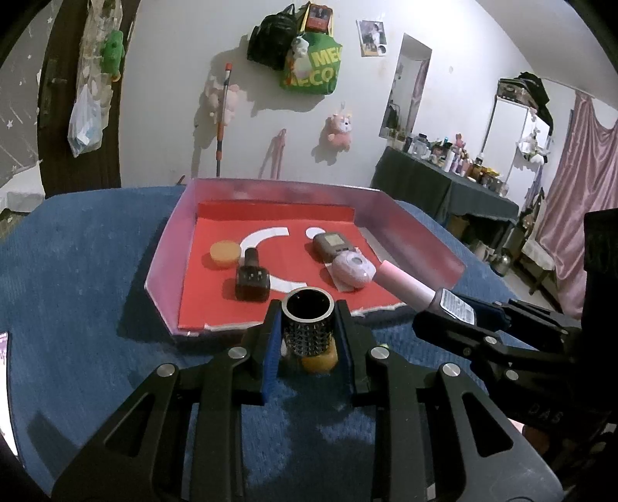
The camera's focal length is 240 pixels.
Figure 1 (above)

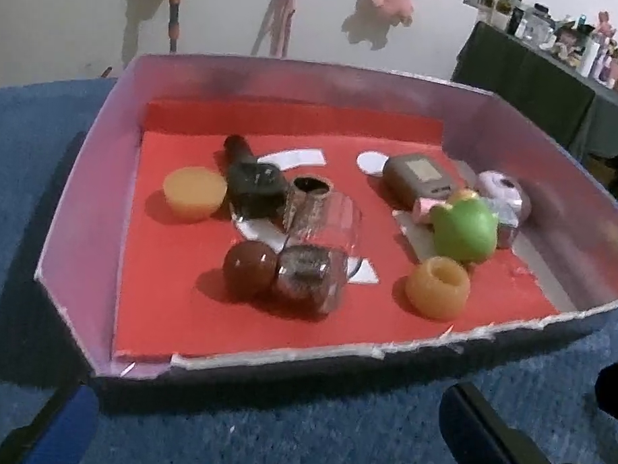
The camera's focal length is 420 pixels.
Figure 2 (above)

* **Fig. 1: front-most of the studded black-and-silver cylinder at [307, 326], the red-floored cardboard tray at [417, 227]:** the studded black-and-silver cylinder
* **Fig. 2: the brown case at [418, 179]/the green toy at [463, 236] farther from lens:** the brown case
